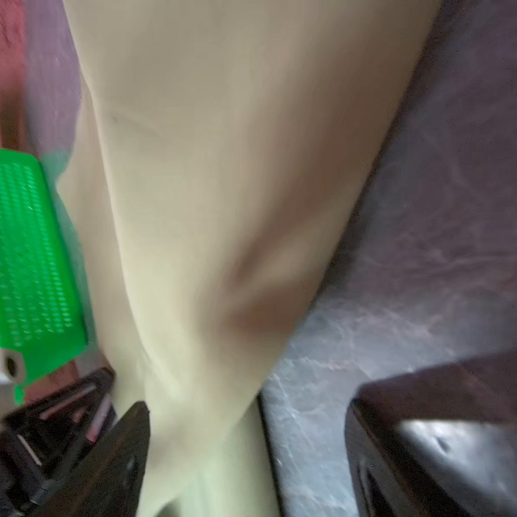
How far to go forward till I'm level with the cloth located at (241, 101)?
3.7 cm forward.
Distance from the end of the fingers to the green basket located at (20, 257), please.
43.7 cm in a straight line.
Relative to the gripper's current aim, how far over and up or down is the cloth located at (241, 101)?
The move is 0.1 cm right and 8.6 cm up.
